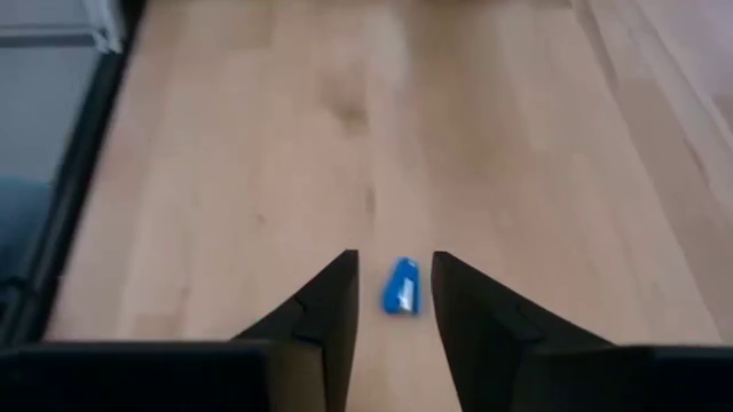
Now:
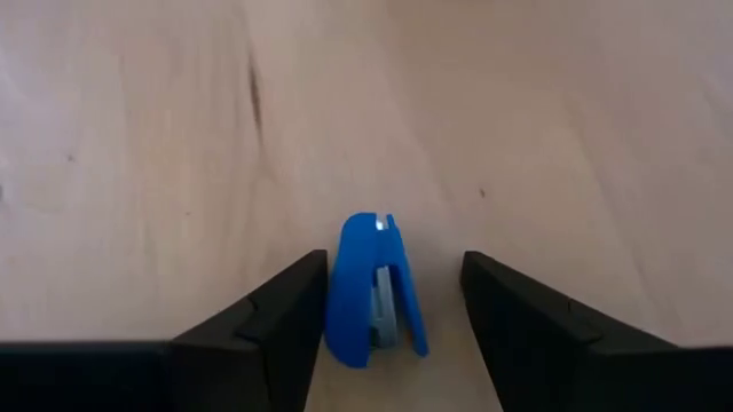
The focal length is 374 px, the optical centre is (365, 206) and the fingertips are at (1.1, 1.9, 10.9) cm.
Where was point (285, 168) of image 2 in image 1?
[380, 233]
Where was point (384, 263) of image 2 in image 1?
[409, 277]
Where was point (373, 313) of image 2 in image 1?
[399, 292]
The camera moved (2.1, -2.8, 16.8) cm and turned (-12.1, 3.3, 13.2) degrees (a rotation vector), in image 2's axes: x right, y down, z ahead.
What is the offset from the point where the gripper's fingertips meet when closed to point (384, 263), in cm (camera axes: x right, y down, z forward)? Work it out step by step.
Match in image 1: (409, 277)
Lens distortion: small
With the camera's turn undone = (409, 277) rotated by (12.1, -3.3, -13.2) degrees = (393, 188)
Parallax in y = 188 − 263 = -75 px
Pixels from centre = 188 − 206 = -18 px
Depth = (focal length × move down − pixels from centre × move ahead) ÷ parallax = (374 × (-2.8) − (-18) × 16.8) ÷ (-75) = (-1047.2 − (-302.4)) ÷ (-75) = -744.8 ÷ (-75) = 9.9 cm
Right of the camera = (x − centre x) × depth ÷ focal length = (384 − 365) × 9.9 ÷ 374 = 0.5 cm
Down from the camera = (y − centre y) × depth ÷ focal length = (263 − 206) × 9.9 ÷ 374 = 1.5 cm
Offset = (right, down, depth) − fingertips = (0.5, 1.5, 9.9) − (1.1, 1.9, 10.9) = (-0.6, -0.4, -1.0) cm
Between the fingers? yes
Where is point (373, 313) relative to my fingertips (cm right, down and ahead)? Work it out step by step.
Match in image 1: (399, 292)
Lens distortion: small
With the camera's turn undone = (399, 292) rotated by (12.1, -3.3, -13.2) degrees = (386, 205)
Parallax in y = 205 − 313 = -108 px
Pixels from centre = 205 − 206 = -1 px
Depth = (focal length × move down − pixels from centre × move ahead) ÷ parallax = (374 × (-2.8) − (-1) × 16.8) ÷ (-108) = (-1047.2 − (-16.8)) ÷ (-108) = -1030.4 ÷ (-108) = 9.5 cm
Right of the camera = (x − centre x) × depth ÷ focal length = (373 − 365) × 9.5 ÷ 374 = 0.2 cm
Down from the camera = (y − centre y) × depth ÷ focal length = (313 − 206) × 9.5 ÷ 374 = 2.7 cm
Offset = (right, down, depth) − fingertips = (0.2, 2.7, 9.5) − (1.1, 1.9, 10.9) = (-0.9, 0.8, -1.4) cm
Between the fingers? yes
